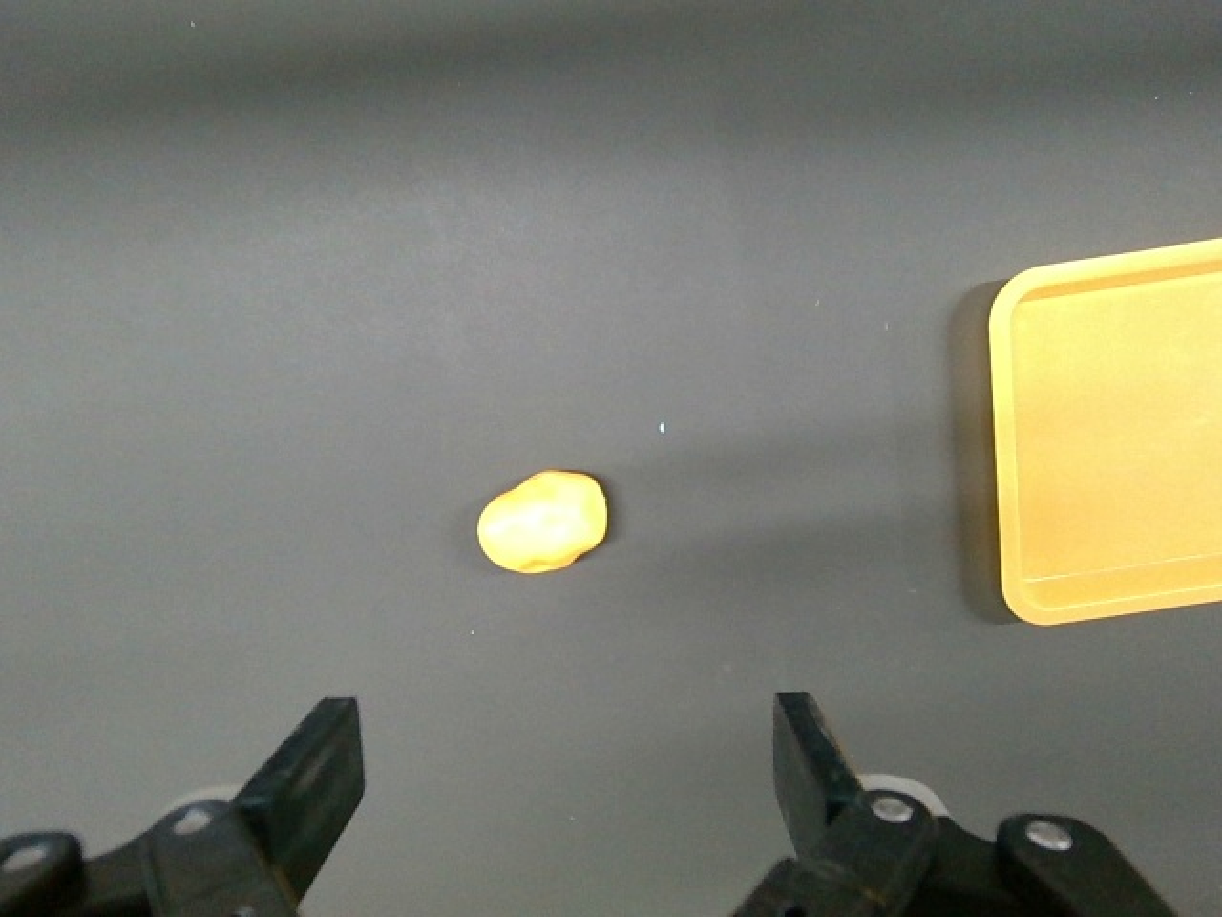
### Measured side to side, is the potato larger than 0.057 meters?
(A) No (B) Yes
(B)

